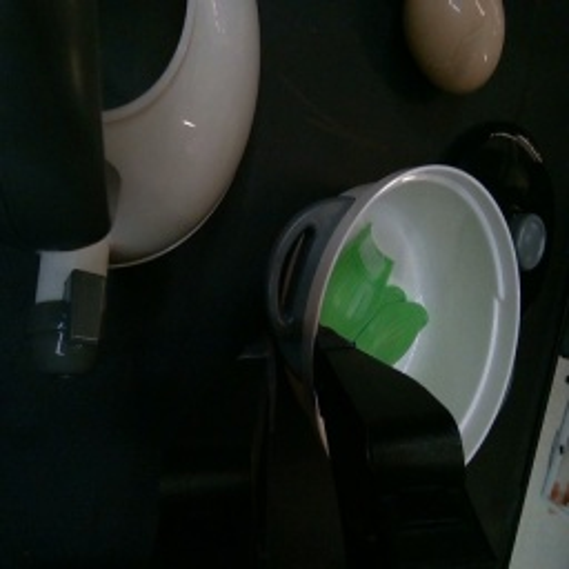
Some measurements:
**Estimate the distance from the camera to the surface at (216, 303). [mm] Format: JSON**
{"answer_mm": 163}

**Is the surface at (392, 136) at a shallower depth than the surface at (138, 483)? Format: JSON**
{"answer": false}

**For this photo, is the surface at (278, 150) or the surface at (530, 61) closer to the camera? Format: JSON**
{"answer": "surface at (278, 150)"}

**Could you estimate how far the surface at (87, 292) is from the camera? [mm] Format: JSON**
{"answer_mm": 94}

**What's the range from the camera to the surface at (525, 87)? [mm] Format: JSON**
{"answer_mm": 227}

**What is the distance between the surface at (392, 136) and the surface at (530, 61), measured point to point? [mm] Format: JSON**
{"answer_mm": 121}

**Calculate the distance from the surface at (278, 150) to the surface at (525, 87). [mm] Format: JSON**
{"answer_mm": 179}

